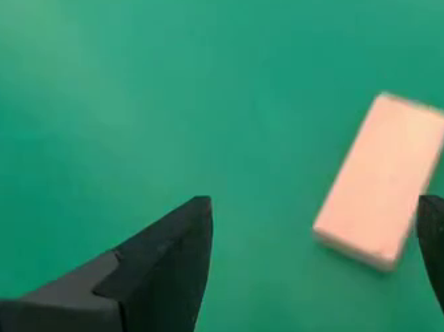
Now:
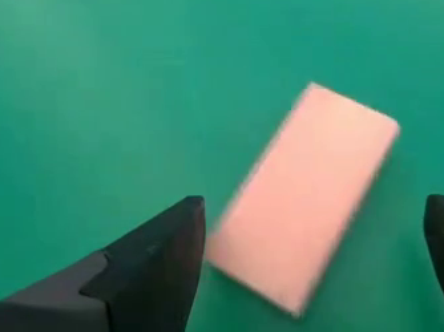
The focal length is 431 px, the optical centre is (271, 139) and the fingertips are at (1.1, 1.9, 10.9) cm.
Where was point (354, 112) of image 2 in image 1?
[416, 114]
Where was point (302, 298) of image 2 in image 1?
[396, 252]
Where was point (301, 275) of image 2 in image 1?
[388, 237]
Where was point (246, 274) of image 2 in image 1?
[345, 239]
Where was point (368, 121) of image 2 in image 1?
[425, 122]
